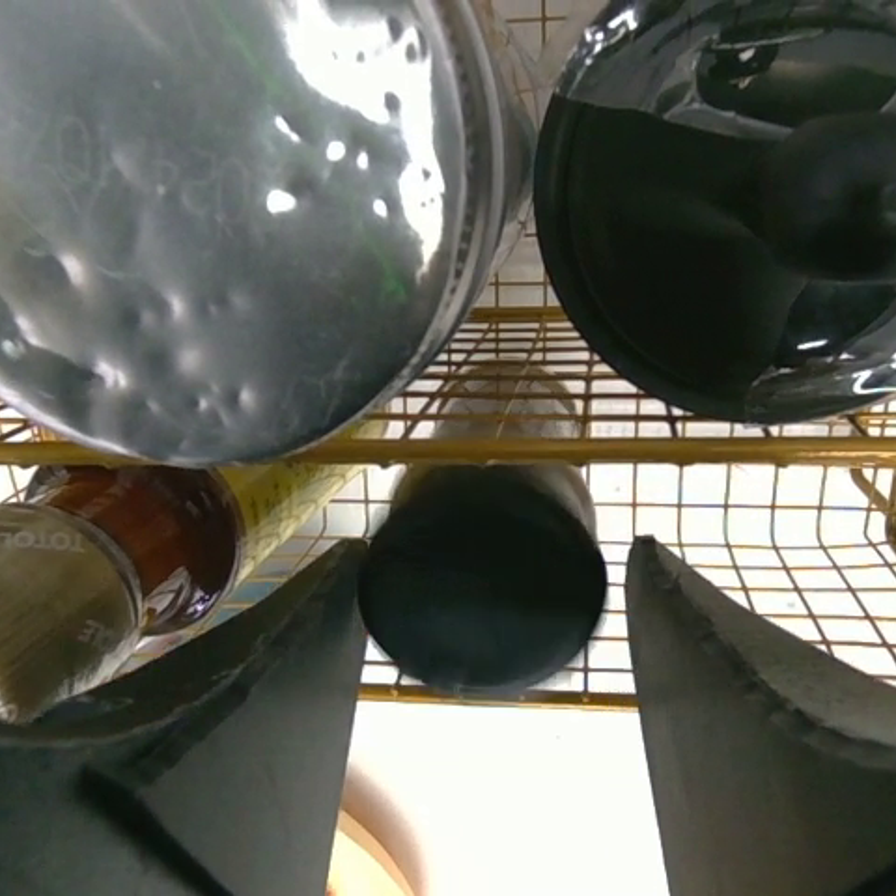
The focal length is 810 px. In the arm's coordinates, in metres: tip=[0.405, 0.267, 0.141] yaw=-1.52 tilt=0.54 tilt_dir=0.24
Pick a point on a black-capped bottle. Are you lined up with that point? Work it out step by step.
Black-capped bottle: at (482, 570)
Going straight down, the gripper lands at: (498, 551)
Gap right in the picture ≈ 0.001 m
Gap up in the picture ≈ 0.011 m (as if seen from straight overhead; perspective puts the point's pixel below the landing spot)
Picture right, in the arm's axes = (cos(yaw), sin(yaw)) = (cos(-1.52), sin(-1.52)) = (0.051, -0.999)
Picture up, in the arm's axes = (-sin(yaw), cos(yaw)) = (0.999, 0.051)
Move = gap right × picture right + gap up × picture up = 0.001 × (0.051, -0.999) + 0.011 × (0.999, 0.051) = (0.011, 0.000) m
Target = tip + move = (0.405, 0.267) + (0.011, 0.000) = (0.416, 0.267) m
Length of the move = √(0.011² + 0.000²) = 0.011 m
Lined up (within 0.02 m)? 0.011 < 0.02, so yes
